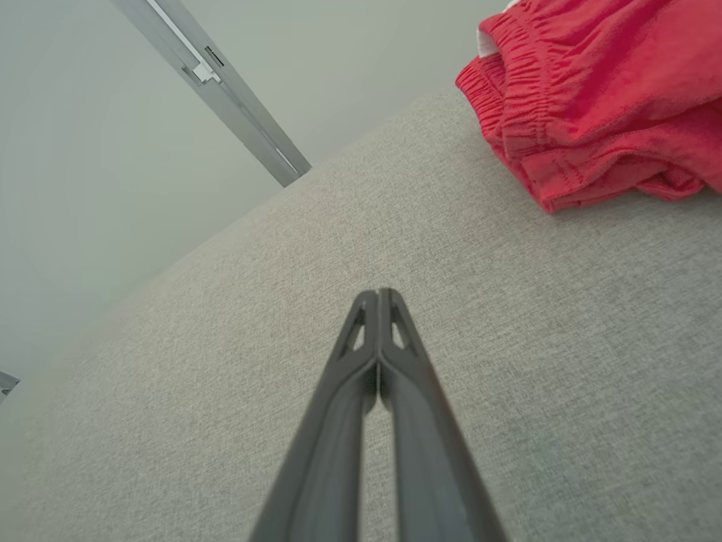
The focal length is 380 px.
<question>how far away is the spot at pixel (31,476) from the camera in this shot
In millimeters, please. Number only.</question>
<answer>331</answer>
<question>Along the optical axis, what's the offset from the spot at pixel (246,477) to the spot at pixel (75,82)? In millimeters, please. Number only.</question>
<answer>369</answer>
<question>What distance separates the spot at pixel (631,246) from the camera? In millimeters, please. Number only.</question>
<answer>167</answer>
